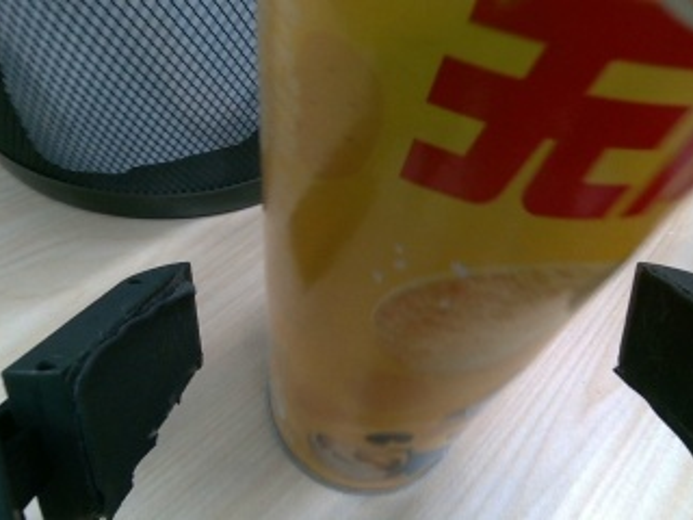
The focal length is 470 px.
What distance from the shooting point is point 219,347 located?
0.181 meters

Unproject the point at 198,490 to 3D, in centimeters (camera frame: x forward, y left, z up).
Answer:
(15.2, 4.7, -7.4)

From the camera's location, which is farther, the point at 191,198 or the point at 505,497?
the point at 191,198

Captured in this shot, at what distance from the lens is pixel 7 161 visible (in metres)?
0.204

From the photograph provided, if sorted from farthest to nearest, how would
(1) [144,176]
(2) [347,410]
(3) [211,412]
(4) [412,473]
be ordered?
(1) [144,176]
(3) [211,412]
(4) [412,473]
(2) [347,410]

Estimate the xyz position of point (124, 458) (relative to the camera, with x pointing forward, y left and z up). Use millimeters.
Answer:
(70, 32, -29)

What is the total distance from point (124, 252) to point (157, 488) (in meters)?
0.096

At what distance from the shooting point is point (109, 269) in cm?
19.6

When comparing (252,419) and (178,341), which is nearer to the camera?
(178,341)

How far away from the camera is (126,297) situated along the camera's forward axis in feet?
0.256

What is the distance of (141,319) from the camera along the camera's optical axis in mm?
74

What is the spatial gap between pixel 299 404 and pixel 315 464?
32 mm

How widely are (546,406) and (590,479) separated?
0.027 meters

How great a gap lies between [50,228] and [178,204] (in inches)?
2.14

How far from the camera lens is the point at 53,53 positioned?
15.5 cm

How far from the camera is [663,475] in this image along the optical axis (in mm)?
158

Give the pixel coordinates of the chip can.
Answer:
[432,237]

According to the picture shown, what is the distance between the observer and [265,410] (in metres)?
0.170
